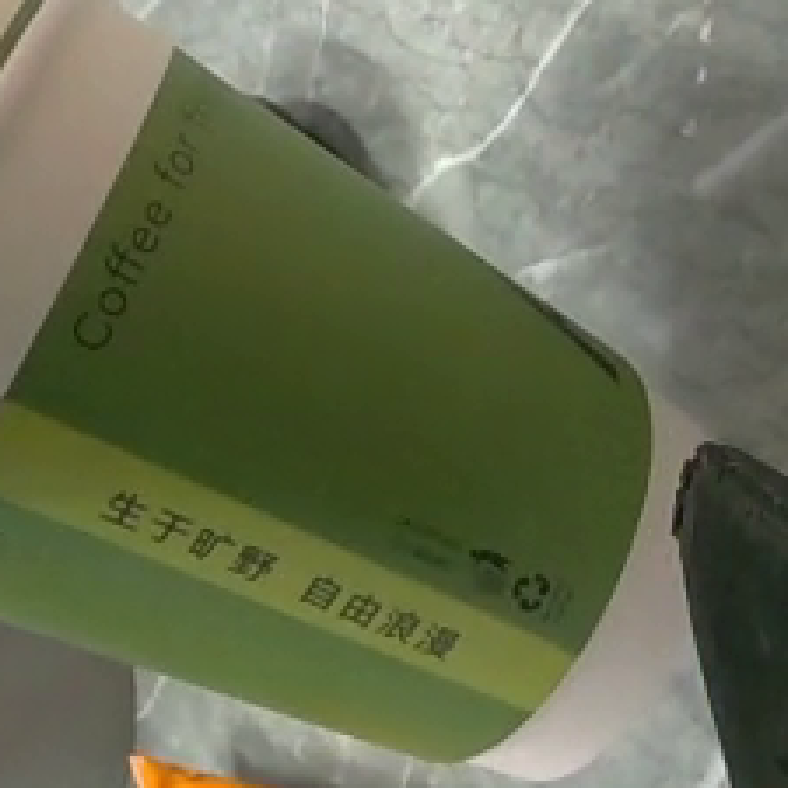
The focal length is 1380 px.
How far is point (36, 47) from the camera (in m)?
0.147
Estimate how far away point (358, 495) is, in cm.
16.0
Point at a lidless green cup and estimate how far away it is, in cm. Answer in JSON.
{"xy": [215, 425], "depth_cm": 15.2}
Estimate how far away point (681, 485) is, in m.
0.167
